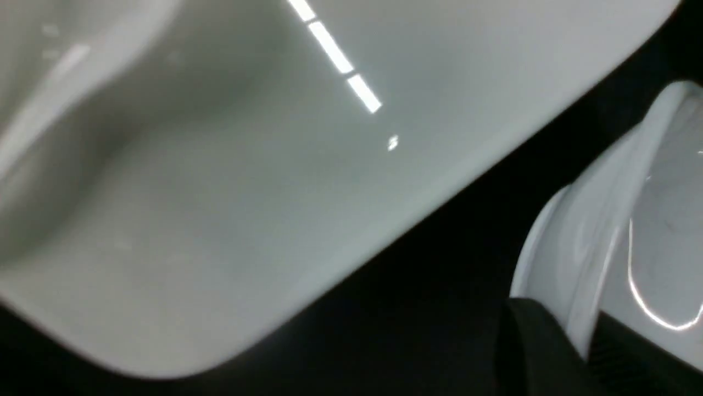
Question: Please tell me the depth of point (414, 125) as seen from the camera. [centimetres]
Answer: Roughly 15.5 centimetres.

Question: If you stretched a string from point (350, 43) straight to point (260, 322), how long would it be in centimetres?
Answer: Around 8.6 centimetres, point to point.

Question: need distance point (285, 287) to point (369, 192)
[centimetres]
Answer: Somewhere around 3.9 centimetres.

